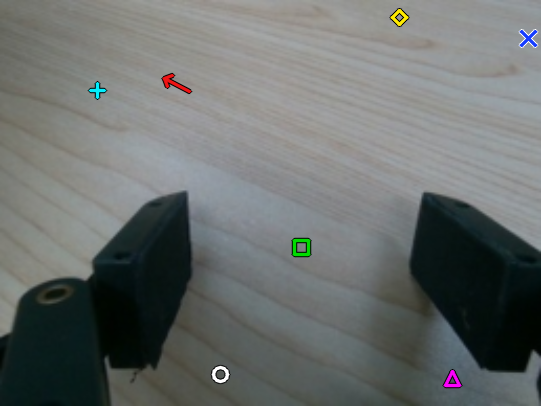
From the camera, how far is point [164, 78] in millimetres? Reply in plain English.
146 mm from the camera.

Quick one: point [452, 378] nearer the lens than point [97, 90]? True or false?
True.

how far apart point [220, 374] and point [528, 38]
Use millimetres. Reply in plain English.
They're about 178 mm apart.

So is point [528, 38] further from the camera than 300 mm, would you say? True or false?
False.

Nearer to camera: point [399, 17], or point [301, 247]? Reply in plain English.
Looks like point [301, 247].

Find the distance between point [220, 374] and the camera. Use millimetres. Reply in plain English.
Around 94 mm.

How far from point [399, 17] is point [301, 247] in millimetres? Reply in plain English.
Best guess: 119 mm.

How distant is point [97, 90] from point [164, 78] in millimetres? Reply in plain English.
Straight line: 27 mm.

